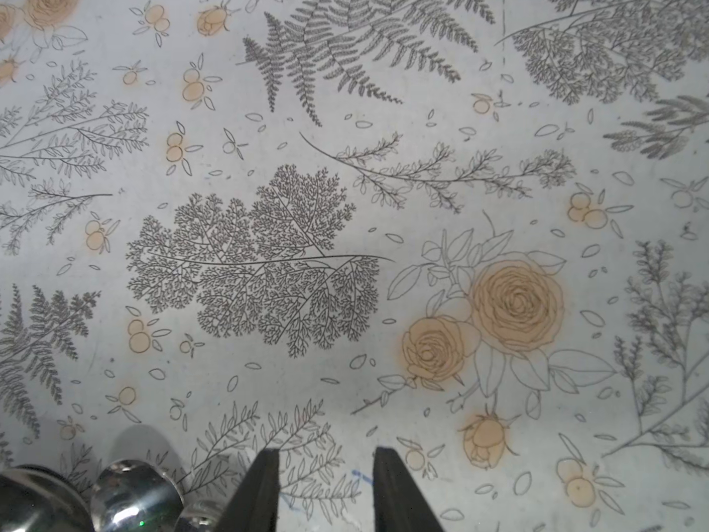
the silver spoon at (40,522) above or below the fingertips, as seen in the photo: Below
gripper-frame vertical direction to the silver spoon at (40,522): Down
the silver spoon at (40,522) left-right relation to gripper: Left
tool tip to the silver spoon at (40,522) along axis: 21 mm
